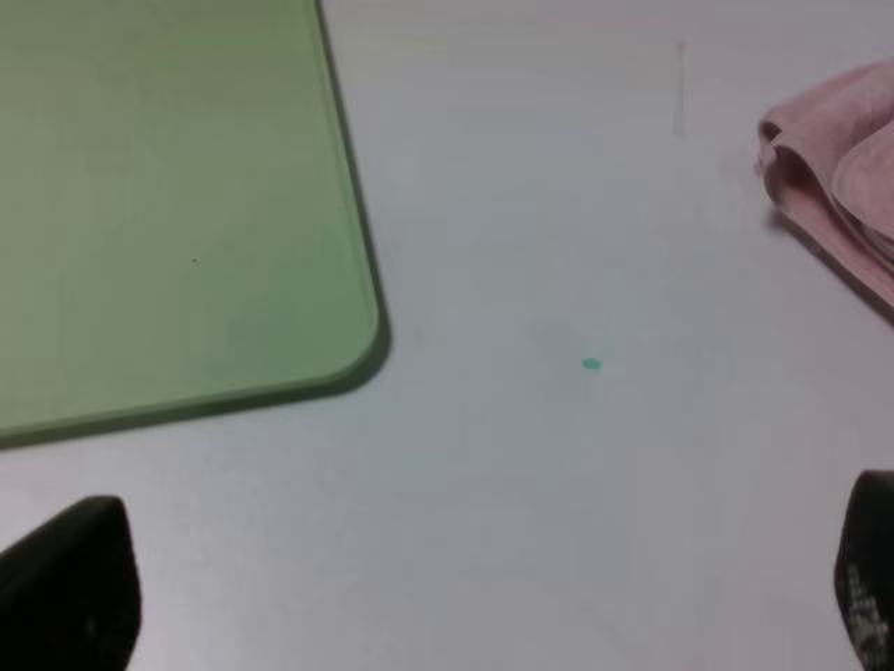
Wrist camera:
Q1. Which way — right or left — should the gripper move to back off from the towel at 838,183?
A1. left

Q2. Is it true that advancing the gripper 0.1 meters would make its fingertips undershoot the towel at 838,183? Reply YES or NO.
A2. YES

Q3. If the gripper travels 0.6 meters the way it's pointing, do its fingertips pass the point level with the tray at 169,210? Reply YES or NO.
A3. YES

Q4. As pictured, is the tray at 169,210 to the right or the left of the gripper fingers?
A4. left

